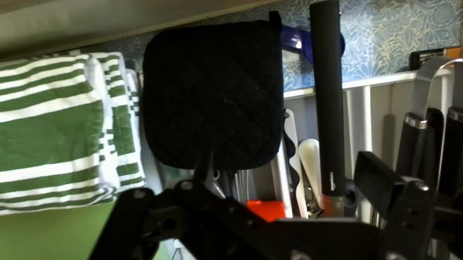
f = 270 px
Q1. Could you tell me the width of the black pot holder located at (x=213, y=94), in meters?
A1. 0.167 meters.

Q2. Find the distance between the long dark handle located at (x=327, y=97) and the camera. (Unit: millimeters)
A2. 285 millimeters.

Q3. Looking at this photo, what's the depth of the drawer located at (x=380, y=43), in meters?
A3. 0.319 meters.

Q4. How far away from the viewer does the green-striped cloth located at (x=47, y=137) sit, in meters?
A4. 0.285 meters.

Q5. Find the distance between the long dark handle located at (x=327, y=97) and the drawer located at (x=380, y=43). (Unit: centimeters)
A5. 10.8 centimeters.

